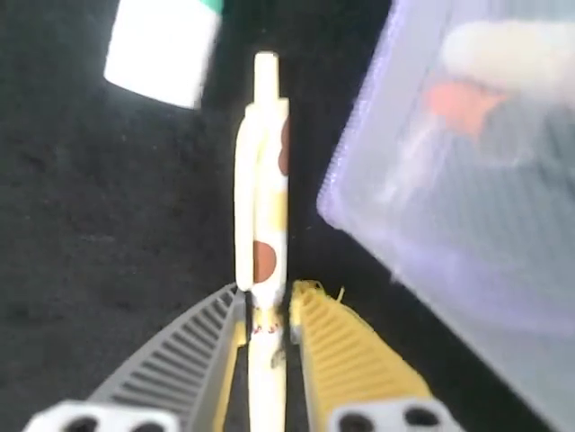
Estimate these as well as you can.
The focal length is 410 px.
### Is the camera closer to the cream pen at (262, 180) than to the spot at pixel (175, 288)? (Y/N)
Y

### Does the camera see the spot at pixel (394, 307) at a greater distance than the spot at pixel (69, 206)? (Y/N)
Y

### Along the viewing direction, how far away is the spot at pixel (354, 46), in cm?
12.7

